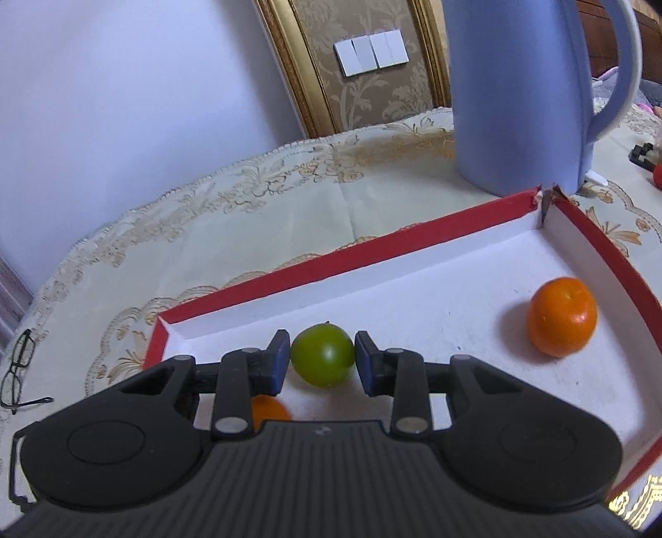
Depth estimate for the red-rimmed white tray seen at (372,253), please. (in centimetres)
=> 20.2 cm
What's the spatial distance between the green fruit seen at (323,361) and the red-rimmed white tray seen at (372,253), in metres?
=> 0.091 m
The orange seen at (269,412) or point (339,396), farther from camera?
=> Point (339,396)
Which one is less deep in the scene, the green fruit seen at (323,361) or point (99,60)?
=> The green fruit seen at (323,361)
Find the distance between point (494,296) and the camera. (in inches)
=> 6.9 in
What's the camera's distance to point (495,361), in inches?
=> 5.8 in
